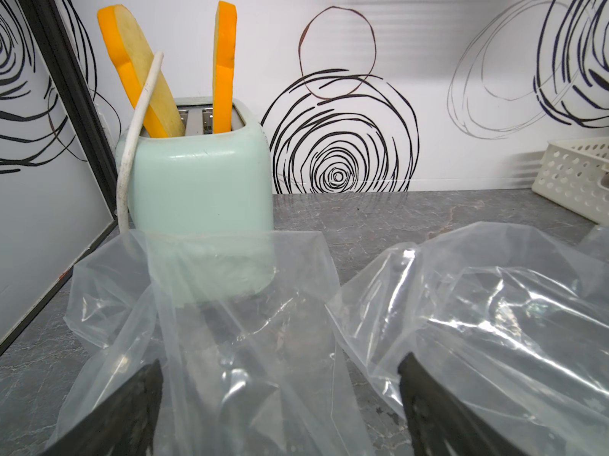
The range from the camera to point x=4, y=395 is 18.2 cm.
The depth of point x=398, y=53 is 42.2 cm.
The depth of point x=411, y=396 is 8.9 cm.
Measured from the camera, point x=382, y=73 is 43.5 cm away.
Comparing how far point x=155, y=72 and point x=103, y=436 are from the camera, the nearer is point x=103, y=436.
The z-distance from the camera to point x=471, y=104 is 47.8 cm.
